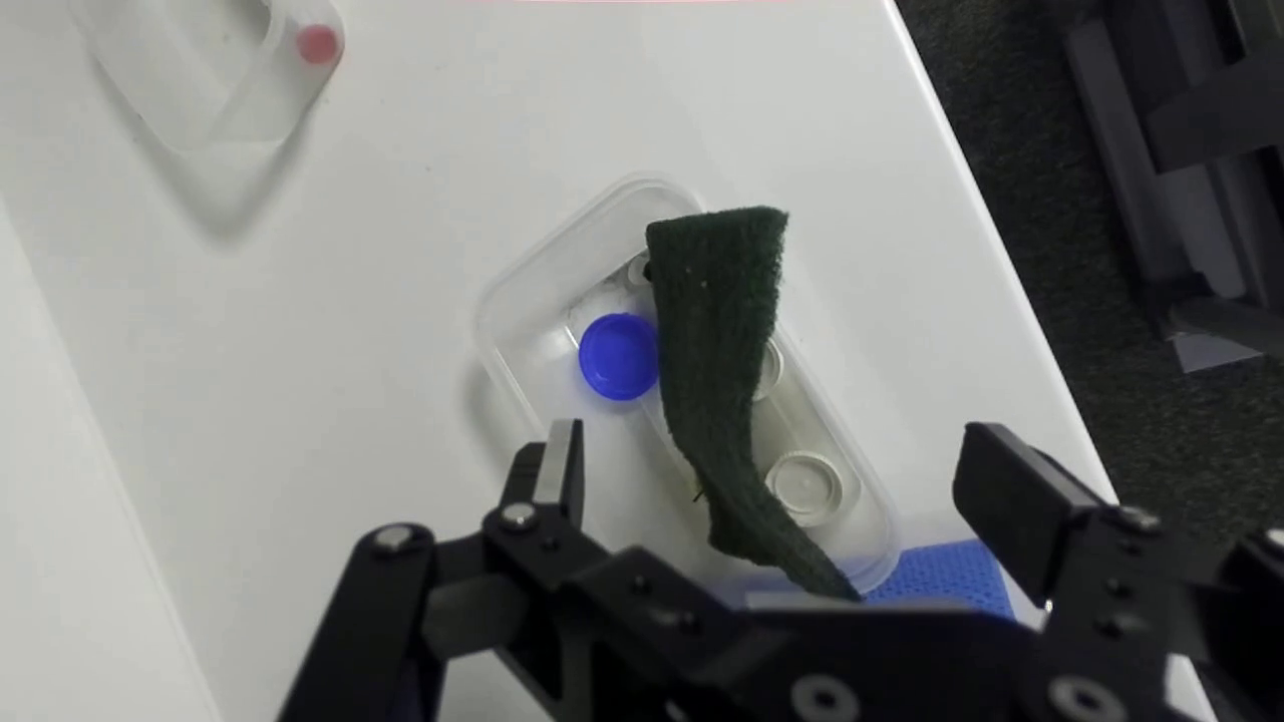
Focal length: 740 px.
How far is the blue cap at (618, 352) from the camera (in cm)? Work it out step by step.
True size ≈ 4.0 cm
Edge pixels: (618, 314), (618, 400)
Size in the image = 400 - 314 = 86 px
Distance from the camera = focal length × true size / size in the image = 740 × 4.0 / 86 = 34.4 cm
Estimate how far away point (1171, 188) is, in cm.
96.6
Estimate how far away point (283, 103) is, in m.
0.392
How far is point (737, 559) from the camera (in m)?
0.344
